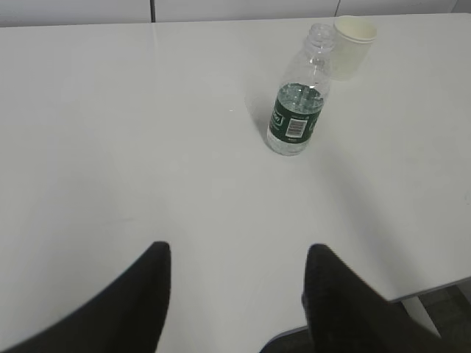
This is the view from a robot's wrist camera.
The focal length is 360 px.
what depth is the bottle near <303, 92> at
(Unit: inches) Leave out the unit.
15.2
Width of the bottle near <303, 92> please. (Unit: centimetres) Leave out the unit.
5.1
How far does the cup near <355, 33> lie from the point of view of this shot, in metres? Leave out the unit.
0.563
